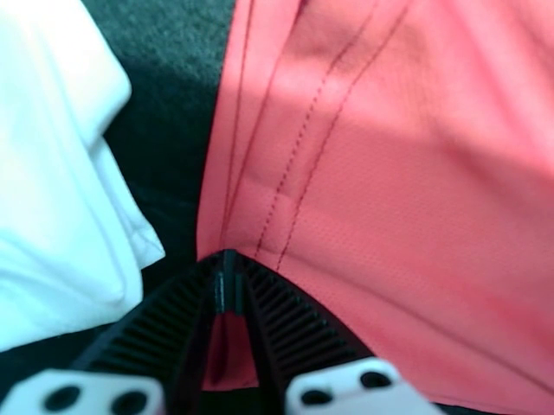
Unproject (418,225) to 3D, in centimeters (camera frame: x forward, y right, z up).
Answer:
(13.4, 5.1, -0.8)

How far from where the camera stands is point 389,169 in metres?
0.128

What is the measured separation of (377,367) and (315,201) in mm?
60

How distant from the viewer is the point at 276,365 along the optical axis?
82 millimetres

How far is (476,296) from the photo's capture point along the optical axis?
0.145 meters

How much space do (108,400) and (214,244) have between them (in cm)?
6.4

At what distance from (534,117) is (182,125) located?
11.0cm

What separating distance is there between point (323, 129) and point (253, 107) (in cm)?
2.3

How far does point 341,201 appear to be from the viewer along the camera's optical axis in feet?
0.422

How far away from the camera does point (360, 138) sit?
0.124m

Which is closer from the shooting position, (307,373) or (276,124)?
(307,373)

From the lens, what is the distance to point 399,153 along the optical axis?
4.98 inches

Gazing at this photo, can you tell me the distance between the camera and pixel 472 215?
13.6 cm

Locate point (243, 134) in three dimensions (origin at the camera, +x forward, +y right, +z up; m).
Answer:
(0.120, -0.007, 0.020)

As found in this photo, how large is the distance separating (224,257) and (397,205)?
0.060 m

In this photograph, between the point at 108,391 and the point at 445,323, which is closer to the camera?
the point at 108,391

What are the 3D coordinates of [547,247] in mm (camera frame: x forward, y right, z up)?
(139, 99, -16)

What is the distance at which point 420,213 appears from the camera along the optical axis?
5.25 inches

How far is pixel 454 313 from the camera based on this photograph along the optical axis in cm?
14.5

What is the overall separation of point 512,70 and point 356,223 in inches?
2.63

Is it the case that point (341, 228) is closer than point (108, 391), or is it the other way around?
point (108, 391)
